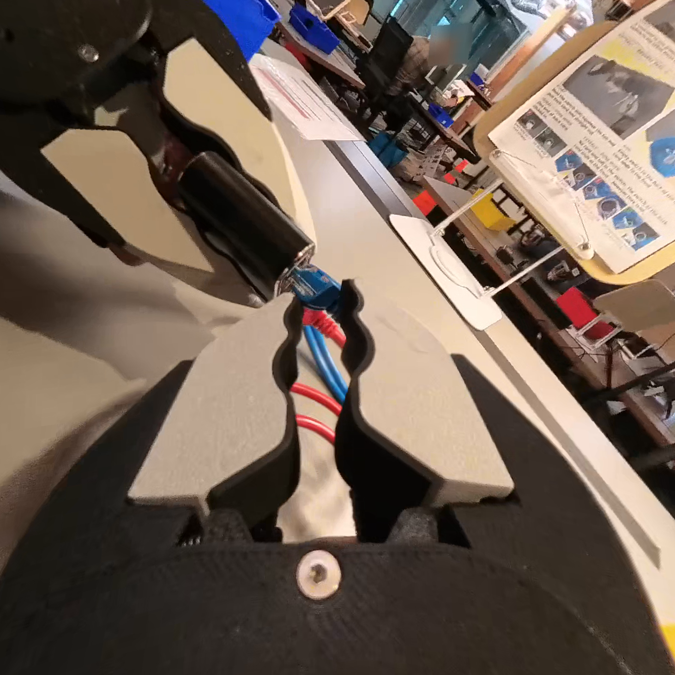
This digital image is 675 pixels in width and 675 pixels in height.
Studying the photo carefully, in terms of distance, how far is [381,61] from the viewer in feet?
11.695

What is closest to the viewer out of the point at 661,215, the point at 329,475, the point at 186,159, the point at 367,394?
the point at 367,394

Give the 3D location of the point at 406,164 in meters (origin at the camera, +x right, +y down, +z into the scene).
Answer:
(0.822, -2.147, 4.484)

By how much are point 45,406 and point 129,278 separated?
0.091 m

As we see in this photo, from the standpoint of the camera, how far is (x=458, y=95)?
13.949 ft

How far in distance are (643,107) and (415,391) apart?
2.138 ft

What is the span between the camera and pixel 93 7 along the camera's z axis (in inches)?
4.70

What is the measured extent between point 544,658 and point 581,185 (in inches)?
25.06

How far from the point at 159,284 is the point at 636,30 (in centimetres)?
70.5

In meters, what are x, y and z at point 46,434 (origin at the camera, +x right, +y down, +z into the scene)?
(-0.124, 0.040, 0.155)

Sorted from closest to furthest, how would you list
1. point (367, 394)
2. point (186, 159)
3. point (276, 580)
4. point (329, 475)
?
point (276, 580)
point (367, 394)
point (186, 159)
point (329, 475)

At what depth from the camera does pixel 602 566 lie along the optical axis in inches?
2.27

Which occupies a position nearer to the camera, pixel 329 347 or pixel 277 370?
pixel 277 370

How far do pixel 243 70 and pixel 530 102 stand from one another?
586mm

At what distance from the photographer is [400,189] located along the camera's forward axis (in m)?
0.720

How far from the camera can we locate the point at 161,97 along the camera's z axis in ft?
0.427

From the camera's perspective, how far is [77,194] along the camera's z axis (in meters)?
0.126

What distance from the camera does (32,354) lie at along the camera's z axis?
0.167 metres

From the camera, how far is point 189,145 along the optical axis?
14.8cm

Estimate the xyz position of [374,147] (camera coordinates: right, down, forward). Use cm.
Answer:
(38.8, -212.1, 401.4)

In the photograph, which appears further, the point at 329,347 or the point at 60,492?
the point at 329,347

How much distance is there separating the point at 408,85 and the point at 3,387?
14.532ft

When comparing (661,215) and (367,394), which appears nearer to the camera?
(367,394)
